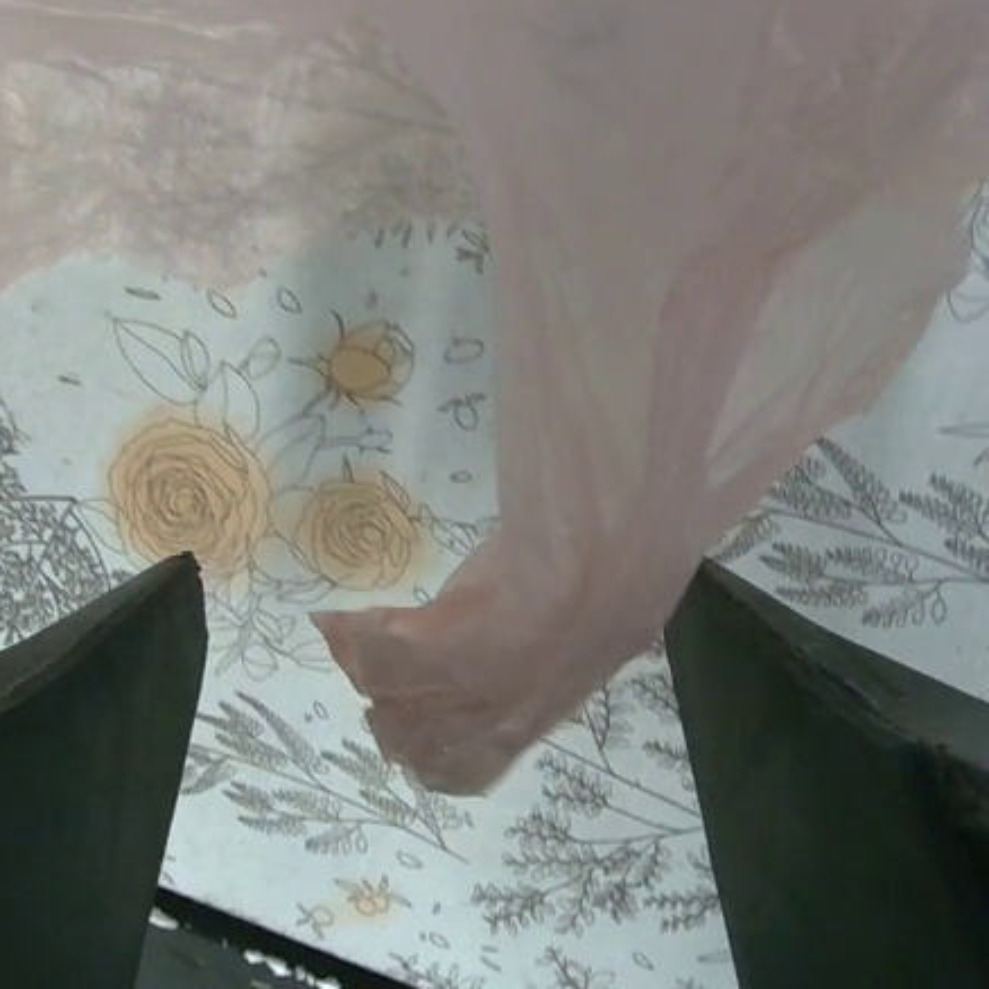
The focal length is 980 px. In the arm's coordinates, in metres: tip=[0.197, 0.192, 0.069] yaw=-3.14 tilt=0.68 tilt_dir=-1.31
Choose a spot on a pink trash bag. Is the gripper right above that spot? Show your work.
Pink trash bag: pixel (165, 84)
Where the gripper would land: (497, 478)
Offset right in the image ≈ -0.071 m
Offset up in the image ≈ 0.082 m
Image right, in the arm's axes = (cos(yaw), sin(yaw)) = (cos(-3.14), sin(-3.14)) = (-1.000, -0.002)
Image up, in the arm's axes = (-sin(yaw), cos(yaw)) = (0.002, -1.000)
Move = offset right × image right + offset up × image up = -0.071 × (-1.000, -0.002) + 0.082 × (0.002, -1.000) = (0.071, -0.082) m
Target = tip + move = (0.197, 0.192) + (0.071, -0.082) = (0.268, 0.110) m
Length of the move = √(0.071² + (-0.082)²) = 0.108 m
Lined up (within 0.02 m)? 0.108 ≥ 0.02, so no
